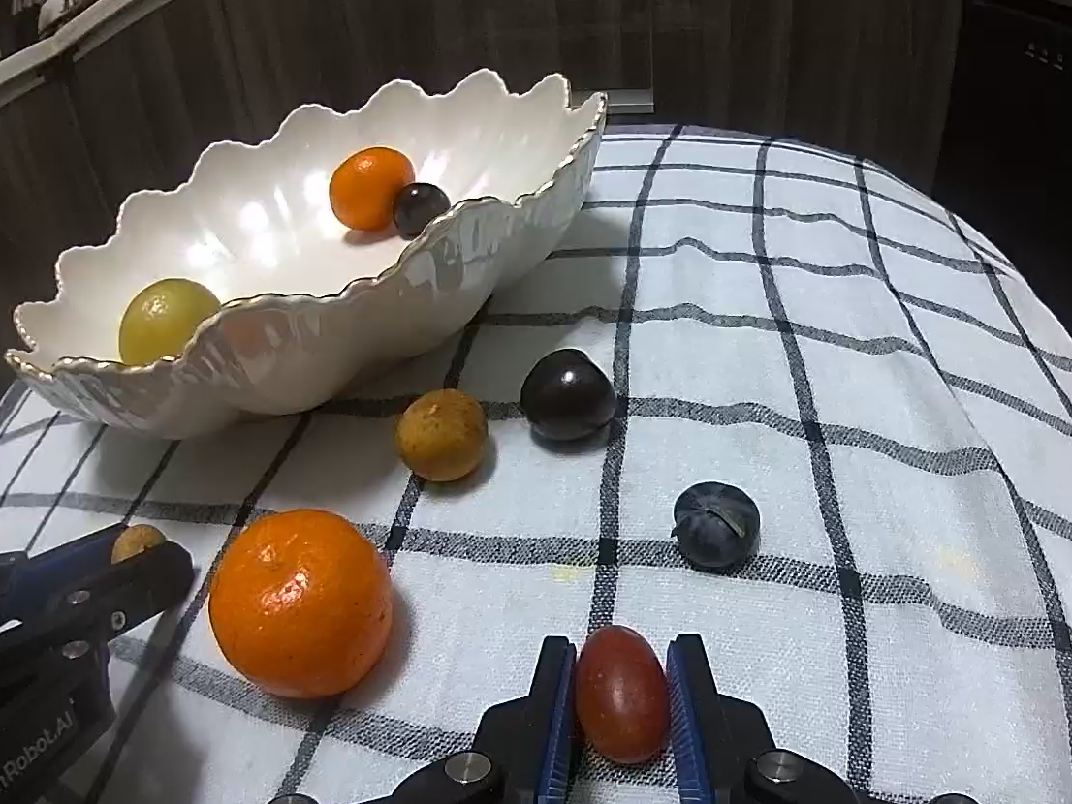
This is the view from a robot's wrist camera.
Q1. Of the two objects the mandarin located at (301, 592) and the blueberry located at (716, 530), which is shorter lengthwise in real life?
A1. the blueberry

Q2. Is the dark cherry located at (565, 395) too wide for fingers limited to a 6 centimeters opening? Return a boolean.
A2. false

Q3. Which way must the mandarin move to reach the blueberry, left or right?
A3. right

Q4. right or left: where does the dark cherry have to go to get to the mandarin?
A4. left

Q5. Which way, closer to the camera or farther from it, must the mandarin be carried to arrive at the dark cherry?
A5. farther

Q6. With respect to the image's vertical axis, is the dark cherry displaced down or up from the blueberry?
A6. up

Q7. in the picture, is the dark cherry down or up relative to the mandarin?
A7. up

